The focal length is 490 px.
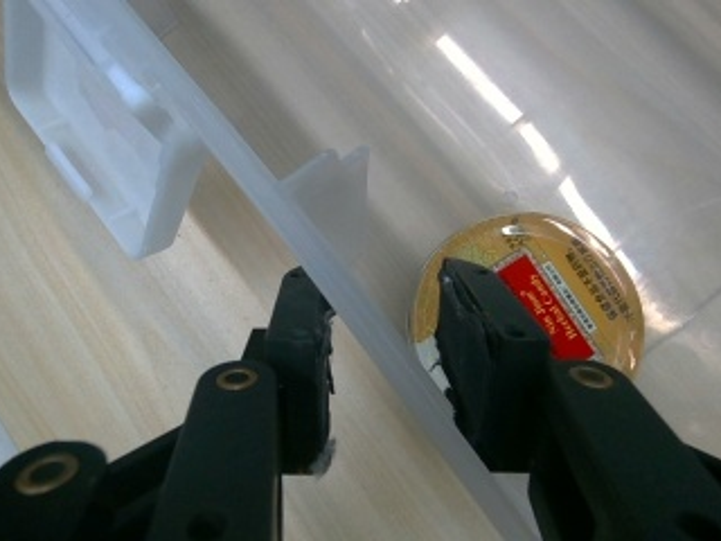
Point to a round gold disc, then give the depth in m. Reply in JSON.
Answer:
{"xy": [568, 280], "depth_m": 0.148}

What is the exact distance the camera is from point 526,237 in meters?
0.151

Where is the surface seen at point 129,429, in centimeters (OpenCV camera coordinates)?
(-8.5, 5.8, 17.5)

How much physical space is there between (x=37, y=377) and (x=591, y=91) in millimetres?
236

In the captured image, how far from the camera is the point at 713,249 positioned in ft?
0.589

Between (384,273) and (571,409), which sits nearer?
(571,409)

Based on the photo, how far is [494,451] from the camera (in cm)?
8.2

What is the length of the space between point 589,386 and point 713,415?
0.452 feet

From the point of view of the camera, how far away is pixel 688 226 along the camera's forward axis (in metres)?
0.181

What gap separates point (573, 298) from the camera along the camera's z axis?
14.7cm

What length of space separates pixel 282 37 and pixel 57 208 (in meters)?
0.112

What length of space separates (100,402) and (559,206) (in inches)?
7.28

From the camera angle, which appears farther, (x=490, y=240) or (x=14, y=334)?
(x=14, y=334)

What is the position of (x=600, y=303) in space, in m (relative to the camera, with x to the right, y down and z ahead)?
(0.071, 0.010, 0.147)

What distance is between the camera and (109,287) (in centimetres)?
18.2

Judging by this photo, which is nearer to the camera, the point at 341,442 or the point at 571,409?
the point at 571,409

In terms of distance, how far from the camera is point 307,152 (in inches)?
7.36

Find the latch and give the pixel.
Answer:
[107, 170]

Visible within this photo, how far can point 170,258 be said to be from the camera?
0.183 metres
